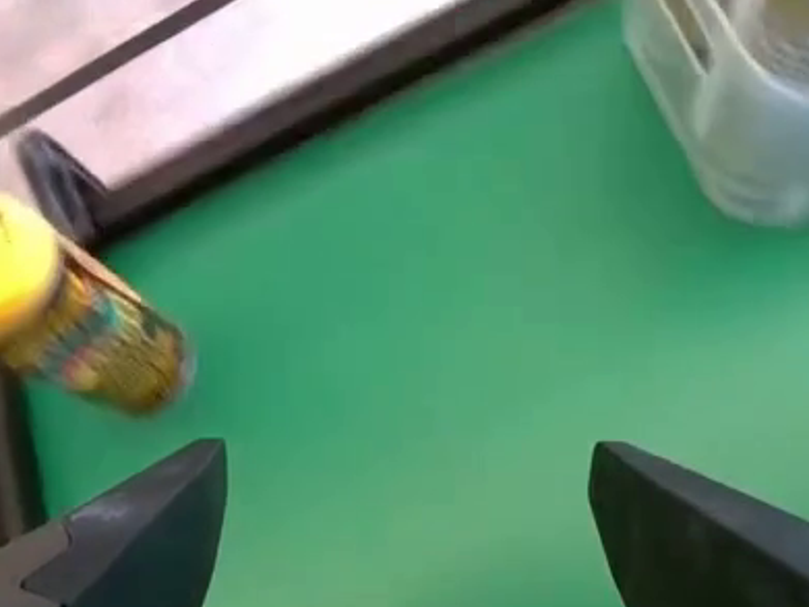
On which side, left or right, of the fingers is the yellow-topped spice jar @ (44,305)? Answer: left
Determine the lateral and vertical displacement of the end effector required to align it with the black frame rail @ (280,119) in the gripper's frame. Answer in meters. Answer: 0.034 m left, then 0.052 m up
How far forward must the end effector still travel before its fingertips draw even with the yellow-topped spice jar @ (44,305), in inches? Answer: 4.3 in
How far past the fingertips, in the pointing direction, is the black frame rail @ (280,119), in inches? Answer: 9.2 in
